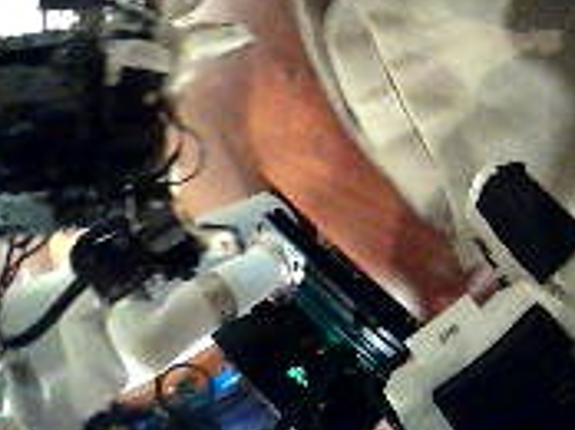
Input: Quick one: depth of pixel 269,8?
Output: Close to 24 centimetres.
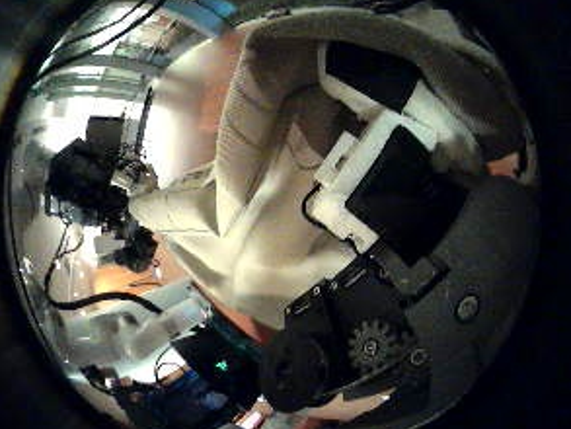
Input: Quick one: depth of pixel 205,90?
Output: Close to 21 centimetres.
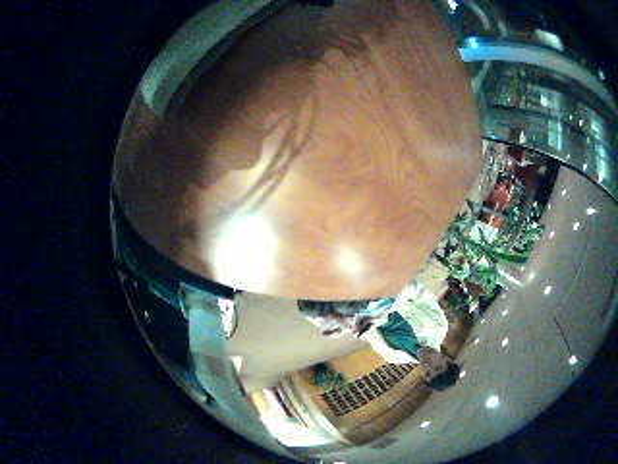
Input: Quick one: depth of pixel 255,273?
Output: Close to 15 centimetres.
